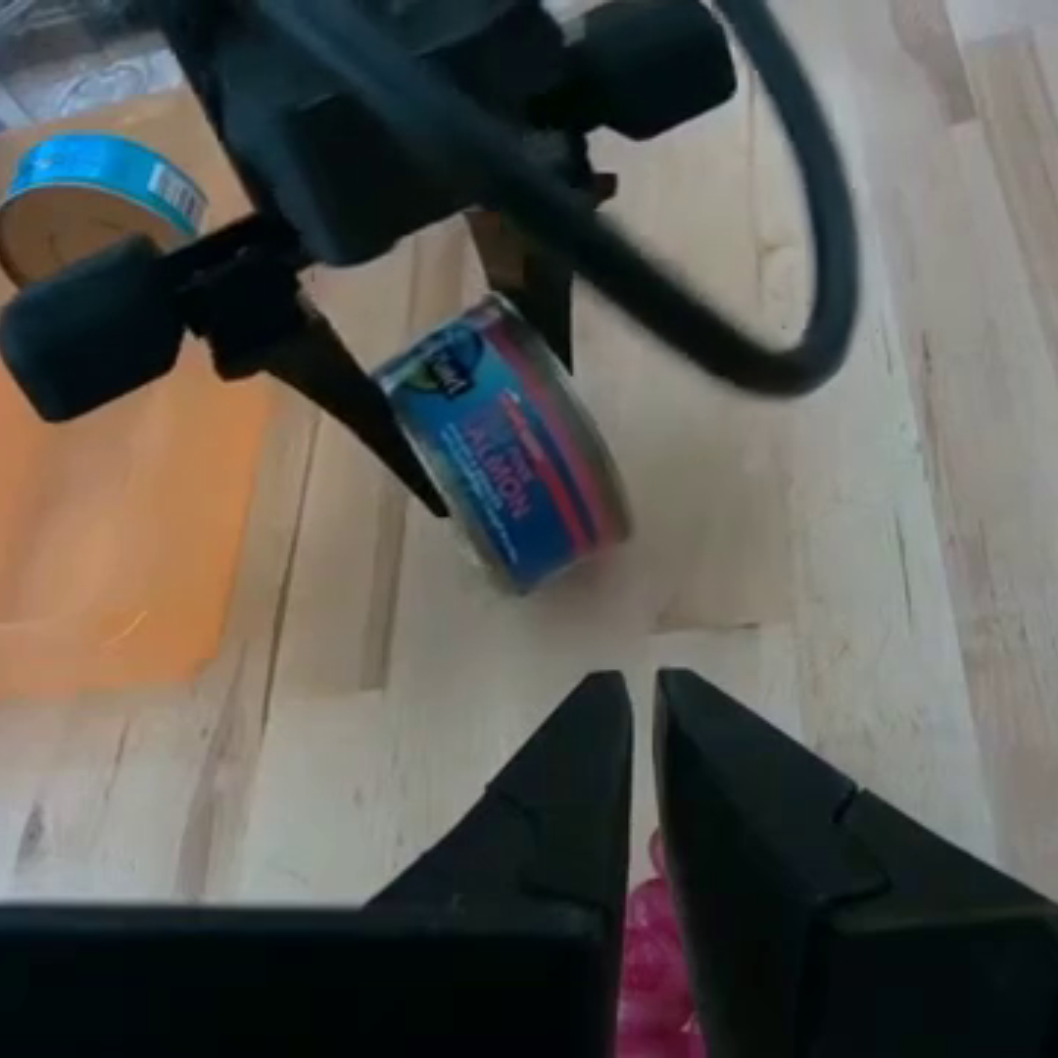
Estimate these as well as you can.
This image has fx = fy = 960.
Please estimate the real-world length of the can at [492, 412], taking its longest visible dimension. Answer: about 7.4 cm
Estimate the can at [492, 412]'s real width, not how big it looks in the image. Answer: about 4.3 cm
